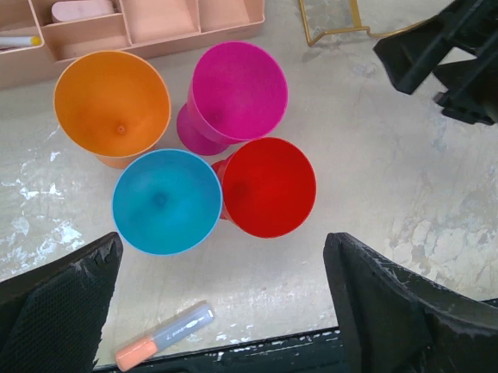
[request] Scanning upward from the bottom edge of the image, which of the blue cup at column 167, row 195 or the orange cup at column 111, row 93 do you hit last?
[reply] The orange cup.
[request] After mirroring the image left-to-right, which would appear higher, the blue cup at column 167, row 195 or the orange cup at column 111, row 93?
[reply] The orange cup.
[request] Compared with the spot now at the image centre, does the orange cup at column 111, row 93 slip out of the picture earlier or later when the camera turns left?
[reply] Later.
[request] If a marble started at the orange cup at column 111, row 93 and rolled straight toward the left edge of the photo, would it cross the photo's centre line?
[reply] No.
